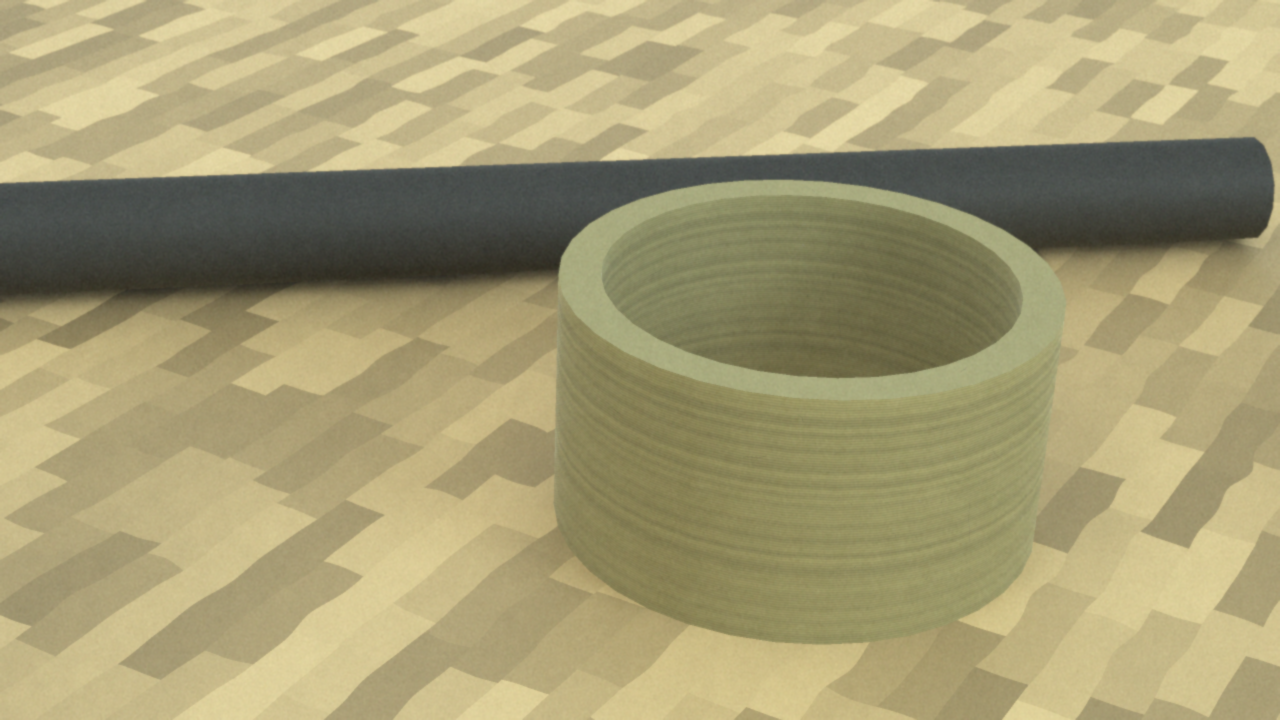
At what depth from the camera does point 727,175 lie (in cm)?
49.8

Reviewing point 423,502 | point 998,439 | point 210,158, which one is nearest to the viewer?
point 998,439

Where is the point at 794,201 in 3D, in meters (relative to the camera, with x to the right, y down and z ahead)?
(0.030, -0.031, 0.429)

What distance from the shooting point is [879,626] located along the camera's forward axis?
0.38m

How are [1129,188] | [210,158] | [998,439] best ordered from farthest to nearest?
1. [210,158]
2. [1129,188]
3. [998,439]

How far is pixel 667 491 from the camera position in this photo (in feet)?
1.22

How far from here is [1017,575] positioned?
398mm

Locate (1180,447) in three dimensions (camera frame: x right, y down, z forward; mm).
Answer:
(109, 18, 443)

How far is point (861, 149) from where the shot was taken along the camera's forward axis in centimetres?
57.9

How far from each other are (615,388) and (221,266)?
5.53 inches

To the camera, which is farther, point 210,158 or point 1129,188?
point 210,158

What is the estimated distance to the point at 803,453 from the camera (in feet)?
1.18

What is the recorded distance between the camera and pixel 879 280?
1.420 feet

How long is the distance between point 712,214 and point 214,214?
0.12m

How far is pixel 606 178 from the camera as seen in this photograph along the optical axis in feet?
1.62

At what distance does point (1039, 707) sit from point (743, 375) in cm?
7.4

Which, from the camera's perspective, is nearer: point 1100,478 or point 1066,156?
point 1100,478

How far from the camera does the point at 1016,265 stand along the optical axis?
0.40 metres

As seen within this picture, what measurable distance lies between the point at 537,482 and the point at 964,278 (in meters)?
0.09

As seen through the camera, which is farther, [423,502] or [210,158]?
[210,158]

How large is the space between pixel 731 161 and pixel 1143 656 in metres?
0.17

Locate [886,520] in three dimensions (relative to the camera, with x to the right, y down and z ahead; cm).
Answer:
(4.1, 2.7, 36.7)

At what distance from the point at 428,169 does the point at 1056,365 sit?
166 mm
